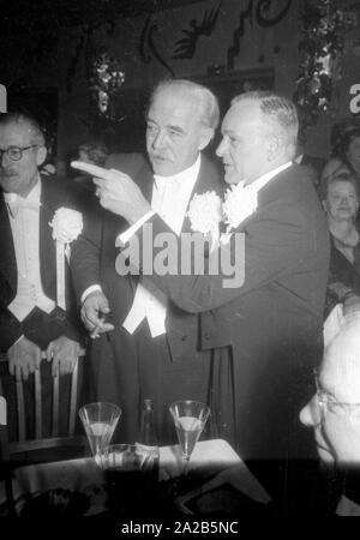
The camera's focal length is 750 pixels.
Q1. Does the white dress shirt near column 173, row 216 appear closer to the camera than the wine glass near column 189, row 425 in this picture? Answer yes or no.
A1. no

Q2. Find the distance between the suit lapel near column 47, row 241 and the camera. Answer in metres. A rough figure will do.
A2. 2.22 metres

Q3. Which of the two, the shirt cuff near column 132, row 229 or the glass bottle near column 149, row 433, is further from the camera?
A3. the shirt cuff

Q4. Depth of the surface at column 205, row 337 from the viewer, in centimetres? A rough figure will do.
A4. 194 centimetres

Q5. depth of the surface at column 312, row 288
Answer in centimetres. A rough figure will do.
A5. 190 centimetres

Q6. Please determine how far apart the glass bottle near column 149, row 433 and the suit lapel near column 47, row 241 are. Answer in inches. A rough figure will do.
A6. 35 inches

